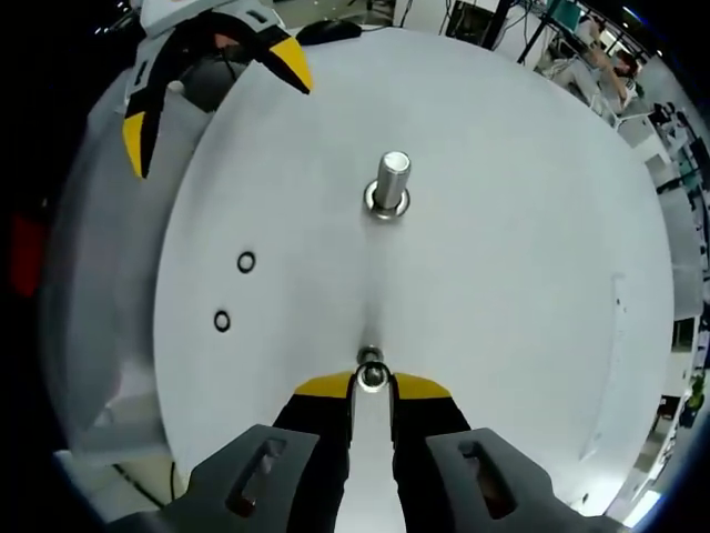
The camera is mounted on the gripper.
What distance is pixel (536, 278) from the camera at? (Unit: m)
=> 0.183
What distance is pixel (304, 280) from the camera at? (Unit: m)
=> 0.179
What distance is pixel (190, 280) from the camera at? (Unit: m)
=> 0.176
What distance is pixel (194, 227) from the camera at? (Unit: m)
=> 0.185
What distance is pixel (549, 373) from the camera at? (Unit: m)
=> 0.168
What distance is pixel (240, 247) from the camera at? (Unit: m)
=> 0.182
